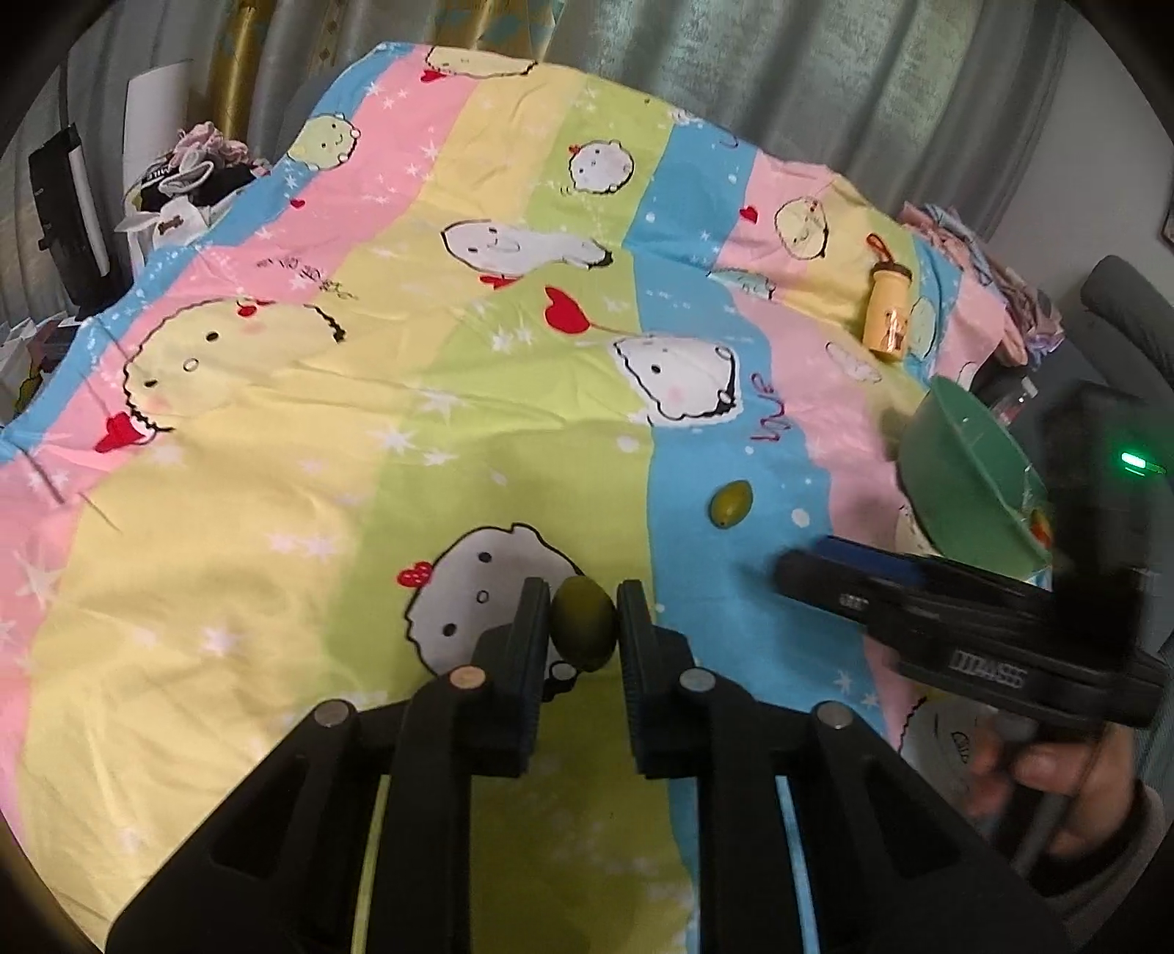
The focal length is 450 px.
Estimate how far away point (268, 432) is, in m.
0.160
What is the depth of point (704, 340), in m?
0.329
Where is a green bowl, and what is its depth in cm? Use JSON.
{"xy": [972, 488], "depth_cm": 22.8}
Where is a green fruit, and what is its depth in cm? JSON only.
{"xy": [580, 607], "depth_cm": 11.4}
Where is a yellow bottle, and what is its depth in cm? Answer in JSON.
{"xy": [886, 323], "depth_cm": 49.6}
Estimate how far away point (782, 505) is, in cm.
24.0
